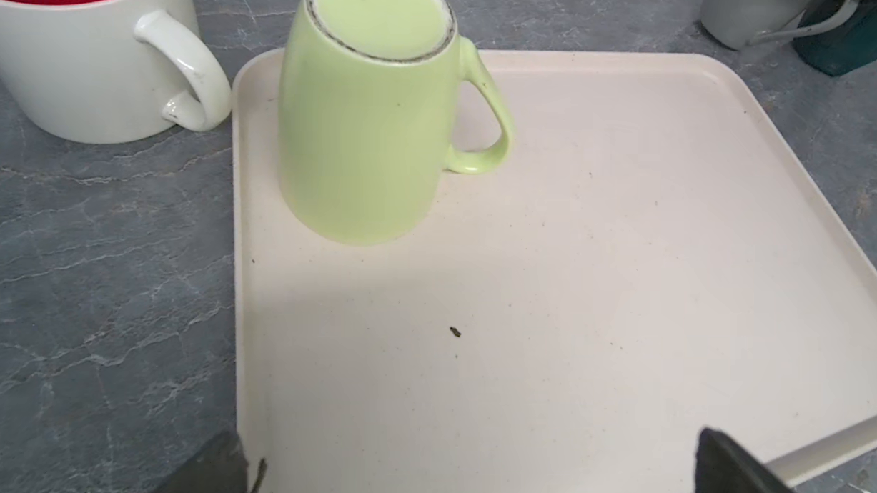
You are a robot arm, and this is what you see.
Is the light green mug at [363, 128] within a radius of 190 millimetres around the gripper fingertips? yes
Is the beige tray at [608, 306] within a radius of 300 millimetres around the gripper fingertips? yes
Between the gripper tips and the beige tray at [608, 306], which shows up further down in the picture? the gripper tips
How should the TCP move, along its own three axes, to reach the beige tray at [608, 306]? 74 millimetres to the right, then 90 millimetres down, then 141 millimetres forward
